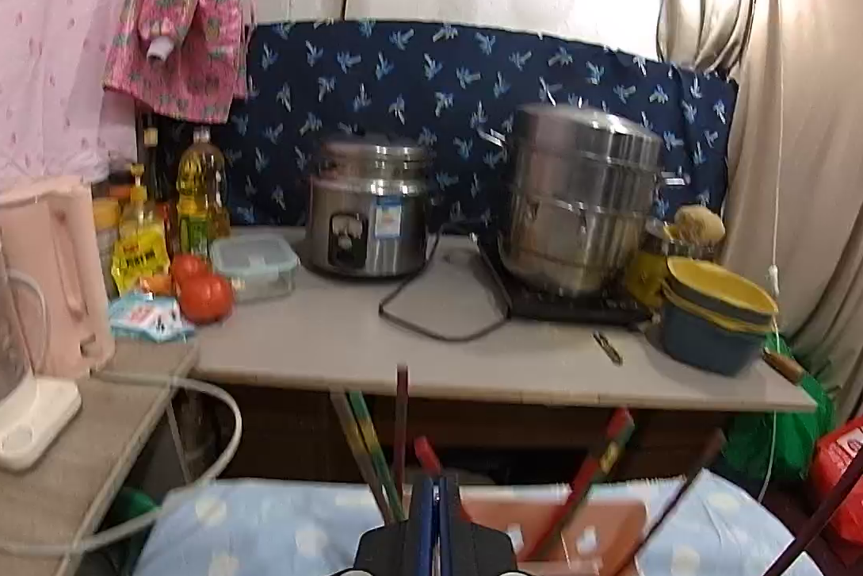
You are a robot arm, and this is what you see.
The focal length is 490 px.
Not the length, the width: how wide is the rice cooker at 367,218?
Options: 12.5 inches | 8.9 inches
8.9 inches
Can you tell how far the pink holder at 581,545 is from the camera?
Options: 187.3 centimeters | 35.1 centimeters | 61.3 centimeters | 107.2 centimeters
35.1 centimeters
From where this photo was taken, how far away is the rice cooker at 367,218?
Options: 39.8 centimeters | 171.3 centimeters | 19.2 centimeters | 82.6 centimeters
82.6 centimeters
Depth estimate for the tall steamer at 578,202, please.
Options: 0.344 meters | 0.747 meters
0.747 meters
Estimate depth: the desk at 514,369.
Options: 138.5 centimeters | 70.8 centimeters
70.8 centimeters
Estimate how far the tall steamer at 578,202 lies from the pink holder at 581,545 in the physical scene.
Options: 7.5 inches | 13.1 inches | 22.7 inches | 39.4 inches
22.7 inches
